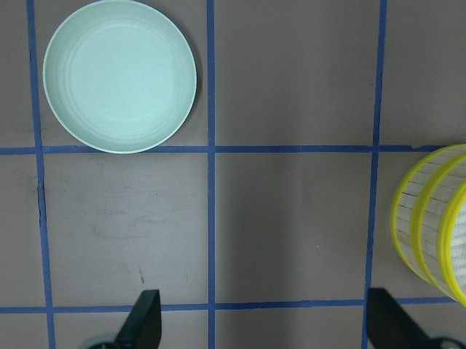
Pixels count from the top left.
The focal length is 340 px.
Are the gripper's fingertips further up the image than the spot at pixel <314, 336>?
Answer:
Yes.
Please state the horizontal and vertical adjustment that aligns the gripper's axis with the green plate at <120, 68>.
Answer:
Move 6.7 in left and 6.8 in up.
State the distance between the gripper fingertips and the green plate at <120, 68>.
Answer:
Distance is 16.0 in.
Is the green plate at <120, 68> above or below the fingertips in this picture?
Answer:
The green plate at <120, 68> appears above the fingertips in the picture.
